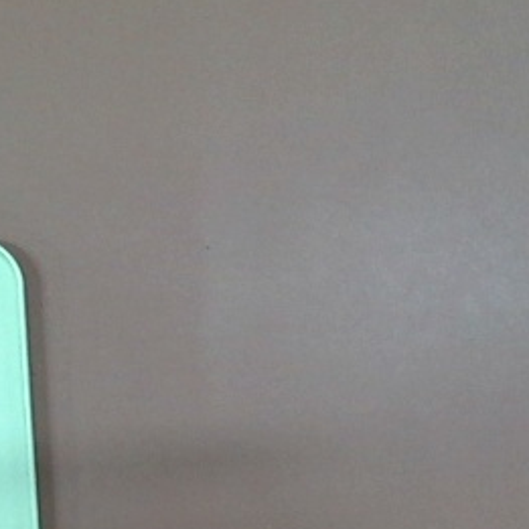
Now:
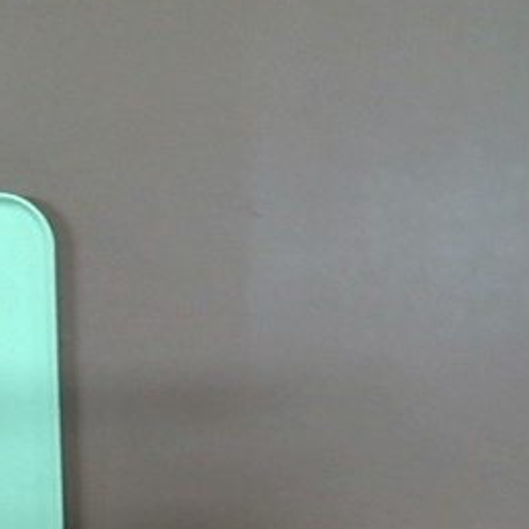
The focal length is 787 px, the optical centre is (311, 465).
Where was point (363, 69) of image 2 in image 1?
[299, 113]
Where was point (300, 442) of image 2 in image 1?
[259, 458]
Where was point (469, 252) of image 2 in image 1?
[405, 274]
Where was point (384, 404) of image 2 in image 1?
[335, 418]
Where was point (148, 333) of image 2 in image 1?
[112, 362]
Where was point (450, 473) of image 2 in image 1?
[401, 480]
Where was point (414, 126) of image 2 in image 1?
[348, 162]
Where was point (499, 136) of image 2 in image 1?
[426, 168]
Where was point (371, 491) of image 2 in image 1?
[328, 501]
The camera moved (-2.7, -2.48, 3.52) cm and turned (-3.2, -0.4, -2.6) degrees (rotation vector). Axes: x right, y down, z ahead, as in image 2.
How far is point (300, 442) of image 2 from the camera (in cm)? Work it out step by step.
Same point in image 1: (259, 458)
Lens distortion: small
With the camera's turn undone = (259, 458) rotated by (3.2, 0.4, 2.6) degrees = (266, 412)
Parallax in x = 266 - 300 = -34 px
Pixels from centre = 266 - 311 = -45 px
Depth = (focal length * move right - pixels from centre * move ahead) / parallax = (787 * (-2.7) - (-45) * 3.52) / (-34) = (-2124.9 - (-158.4)) / (-34) = -1966.5 / (-34) = 57.8 cm
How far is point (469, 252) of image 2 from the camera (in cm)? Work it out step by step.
Same point in image 1: (405, 274)
Lens distortion: small
With the camera's turn undone = (405, 274) rotated by (3.2, 0.4, 2.6) degrees = (422, 231)
Parallax in x = 422 - 469 = -47 px
Pixels from centre = 422 - 311 = 111 px
Depth = (focal length * move right - pixels from centre * move ahead) / parallax = (787 * (-2.7) - 111 * 3.52) / (-47) = (-2124.9 - 390.72) / (-47) = -2515.62 / (-47) = 53.5 cm
